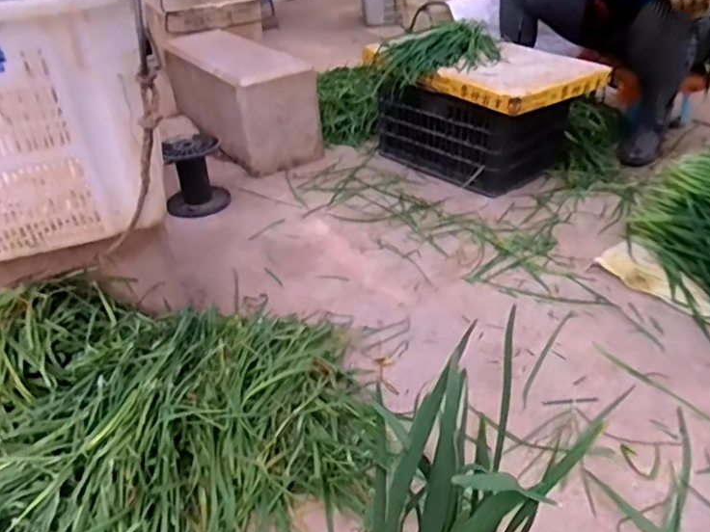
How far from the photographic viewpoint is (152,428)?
0.808m

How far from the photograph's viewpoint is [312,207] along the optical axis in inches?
59.28

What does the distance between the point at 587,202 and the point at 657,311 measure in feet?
1.302

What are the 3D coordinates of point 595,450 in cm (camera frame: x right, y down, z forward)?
(35.1, 27.1, 88.1)

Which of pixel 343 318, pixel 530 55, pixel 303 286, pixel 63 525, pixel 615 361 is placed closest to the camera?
pixel 63 525

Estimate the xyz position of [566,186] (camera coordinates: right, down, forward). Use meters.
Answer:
(0.521, -0.197, 1.493)

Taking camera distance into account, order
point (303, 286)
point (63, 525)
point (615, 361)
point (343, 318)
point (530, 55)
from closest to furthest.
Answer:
point (63, 525) < point (615, 361) < point (343, 318) < point (303, 286) < point (530, 55)

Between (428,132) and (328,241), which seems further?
(428,132)

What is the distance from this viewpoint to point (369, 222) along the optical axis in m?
1.442

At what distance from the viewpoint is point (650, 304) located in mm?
1130

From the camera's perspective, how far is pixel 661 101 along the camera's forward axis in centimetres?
149.9

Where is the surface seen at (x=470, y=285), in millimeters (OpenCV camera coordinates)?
(231, 40, 1199)

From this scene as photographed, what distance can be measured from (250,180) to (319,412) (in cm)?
91.8

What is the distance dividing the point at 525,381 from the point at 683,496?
26.4 cm

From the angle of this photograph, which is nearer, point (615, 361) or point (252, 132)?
point (615, 361)

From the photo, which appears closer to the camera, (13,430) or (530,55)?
(13,430)

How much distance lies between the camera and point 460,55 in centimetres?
151.6

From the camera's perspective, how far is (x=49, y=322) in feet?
2.798

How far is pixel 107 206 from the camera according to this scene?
0.854m

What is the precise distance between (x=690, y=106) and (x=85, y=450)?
1685 millimetres

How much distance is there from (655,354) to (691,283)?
0.217 metres

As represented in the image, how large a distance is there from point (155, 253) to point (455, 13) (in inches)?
47.88

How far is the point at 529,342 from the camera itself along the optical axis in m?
1.061
